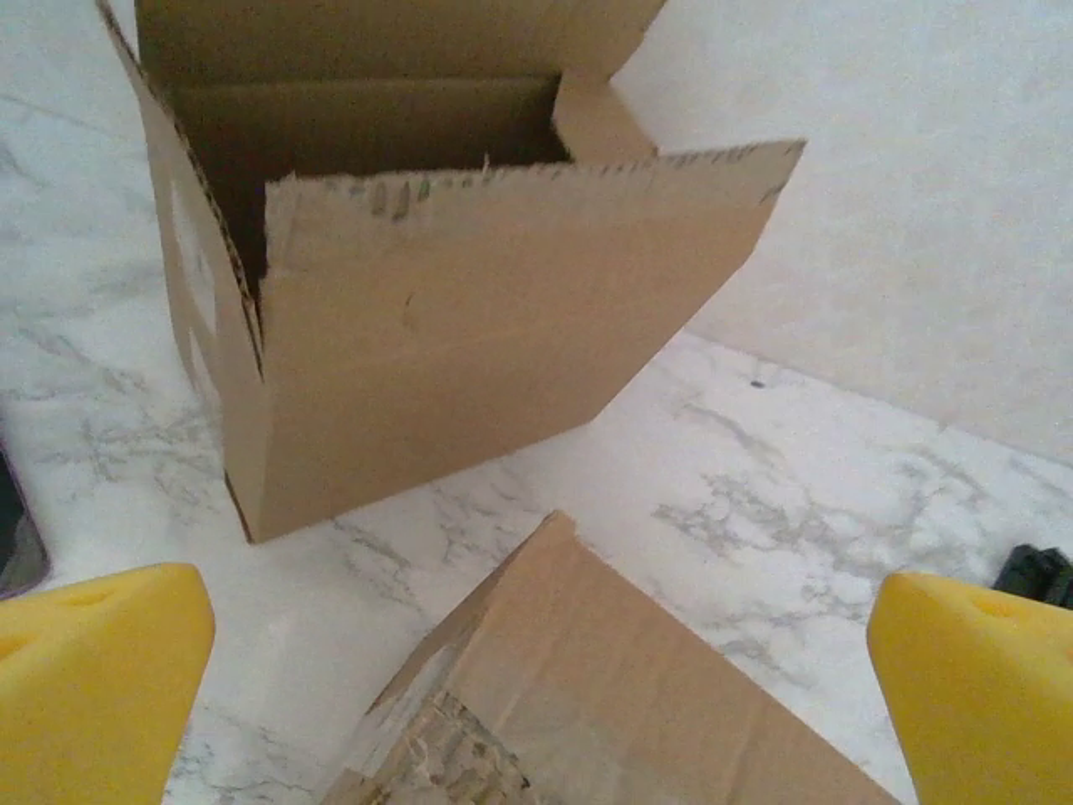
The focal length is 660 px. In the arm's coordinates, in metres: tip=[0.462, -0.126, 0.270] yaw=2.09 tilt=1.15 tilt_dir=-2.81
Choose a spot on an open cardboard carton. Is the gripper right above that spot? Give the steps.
Open cardboard carton: pixel (436, 386)
Going straight down, the gripper lands at: (386, 716)
Error right in the image ≈ 0.005 m
Error up in the image ≈ 0.122 m
Image right, in the arm's axes = (cos(yaw), sin(yaw)) = (cos(2.09), sin(2.09)) = (-0.496, 0.868)
Image up, in the arm's axes = (-sin(yaw), cos(yaw)) = (-0.868, -0.496)
Move = error right × image right + error up × image up = 0.005 × (-0.496, 0.868) + 0.122 × (-0.868, -0.496) = (-0.108, -0.056) m
New position = tip + move = (0.462, -0.126) + (-0.108, -0.056) = (0.354, -0.182) m
Length of the move = √((-0.108)² + (-0.056)²) = 0.122 m
Lined up (within 0.02 m)? 0.122 ≥ 0.02, so no
